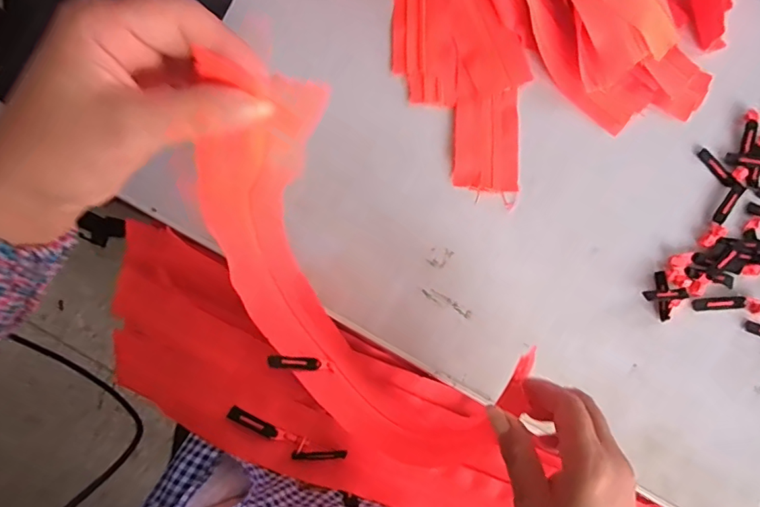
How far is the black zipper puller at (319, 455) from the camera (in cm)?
44.3
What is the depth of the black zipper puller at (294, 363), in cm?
44.1
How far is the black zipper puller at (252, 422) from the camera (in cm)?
44.6
